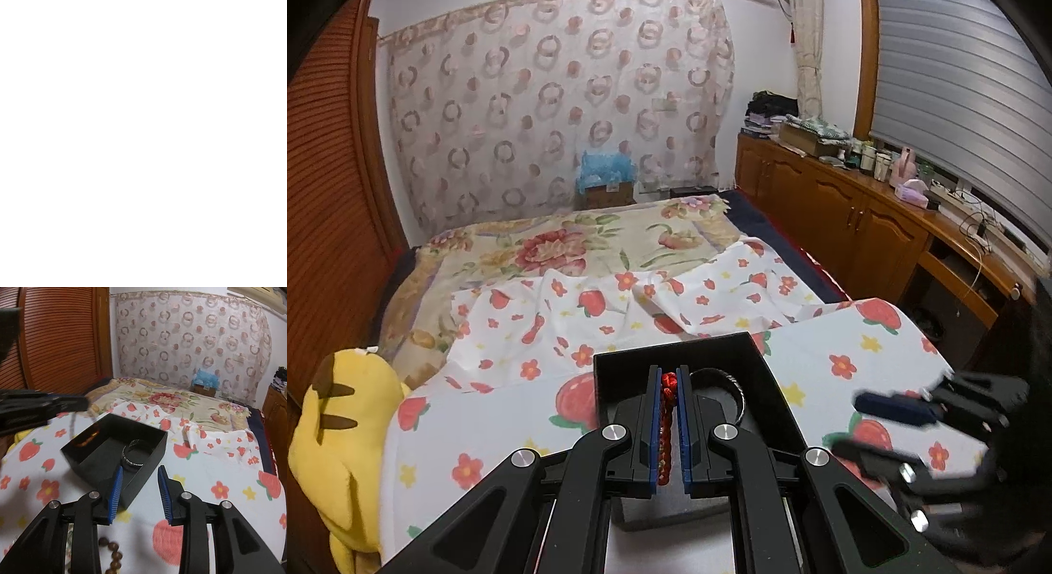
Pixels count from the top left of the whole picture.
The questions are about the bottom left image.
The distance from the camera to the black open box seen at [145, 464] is 172 mm.
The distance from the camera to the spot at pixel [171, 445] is 276 mm.
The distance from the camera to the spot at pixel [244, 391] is 1466 mm.
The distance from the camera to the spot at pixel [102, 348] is 1142 mm.
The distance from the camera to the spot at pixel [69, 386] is 931 mm.
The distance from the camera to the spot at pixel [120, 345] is 1876 mm.
